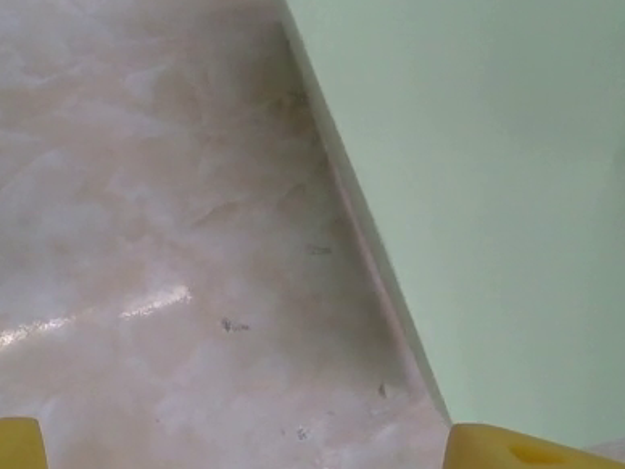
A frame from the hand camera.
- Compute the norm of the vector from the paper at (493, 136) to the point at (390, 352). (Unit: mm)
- approximately 125 millimeters
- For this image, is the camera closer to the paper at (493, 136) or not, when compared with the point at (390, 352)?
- yes
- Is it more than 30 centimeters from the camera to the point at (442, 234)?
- no
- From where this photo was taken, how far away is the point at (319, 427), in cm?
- approximately 27.2 centimeters
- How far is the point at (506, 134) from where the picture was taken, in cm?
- approximately 21.1 centimeters
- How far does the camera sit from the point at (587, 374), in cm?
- approximately 20.7 centimeters
